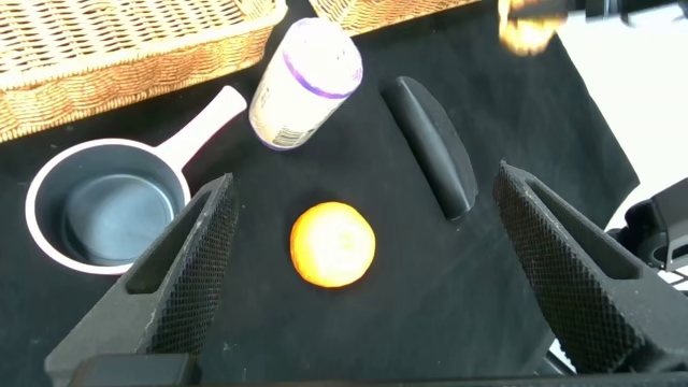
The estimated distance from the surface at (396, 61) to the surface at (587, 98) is 17.9 inches.
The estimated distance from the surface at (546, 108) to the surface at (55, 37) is 25.8 inches.
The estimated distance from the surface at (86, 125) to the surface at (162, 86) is 2.6 inches.
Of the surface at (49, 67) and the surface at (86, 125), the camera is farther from the surface at (86, 125).
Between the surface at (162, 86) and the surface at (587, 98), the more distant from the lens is the surface at (587, 98).
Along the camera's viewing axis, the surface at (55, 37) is 10.6 inches out.
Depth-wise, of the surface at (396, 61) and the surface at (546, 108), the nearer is the surface at (396, 61).
